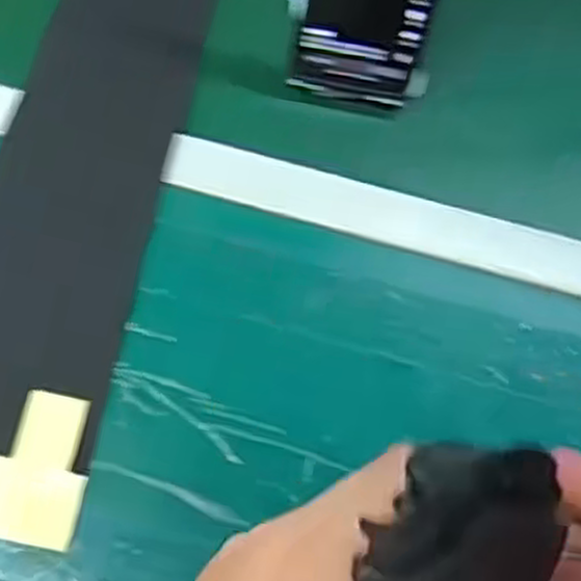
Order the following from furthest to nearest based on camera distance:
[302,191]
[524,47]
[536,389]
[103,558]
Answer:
1. [524,47]
2. [302,191]
3. [536,389]
4. [103,558]

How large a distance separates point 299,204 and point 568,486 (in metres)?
0.314

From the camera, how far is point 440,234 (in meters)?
0.542

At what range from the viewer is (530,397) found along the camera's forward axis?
47.0 centimetres

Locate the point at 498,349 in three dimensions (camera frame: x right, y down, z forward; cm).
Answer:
(11.3, 3.3, 48.1)

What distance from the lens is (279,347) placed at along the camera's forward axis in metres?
0.473

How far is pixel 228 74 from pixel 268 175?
0.360 feet

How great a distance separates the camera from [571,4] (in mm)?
593

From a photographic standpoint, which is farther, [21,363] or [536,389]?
[21,363]

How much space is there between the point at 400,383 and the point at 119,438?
15.6 cm

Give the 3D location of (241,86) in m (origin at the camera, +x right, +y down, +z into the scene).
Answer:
(-0.036, -0.146, 0.602)

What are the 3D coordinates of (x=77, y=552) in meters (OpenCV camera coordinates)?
(-0.106, 0.131, 0.402)

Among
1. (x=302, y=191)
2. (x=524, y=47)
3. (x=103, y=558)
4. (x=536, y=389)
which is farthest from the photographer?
(x=524, y=47)

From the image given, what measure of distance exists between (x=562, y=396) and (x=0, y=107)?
37.5cm

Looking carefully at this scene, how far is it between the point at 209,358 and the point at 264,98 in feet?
0.742

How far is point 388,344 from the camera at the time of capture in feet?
1.556

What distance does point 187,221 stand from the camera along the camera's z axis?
499mm

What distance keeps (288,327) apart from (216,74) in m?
0.219

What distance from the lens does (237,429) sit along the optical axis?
0.444 meters

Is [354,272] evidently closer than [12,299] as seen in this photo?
Yes

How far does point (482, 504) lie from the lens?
186mm

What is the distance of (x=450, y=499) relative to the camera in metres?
0.187
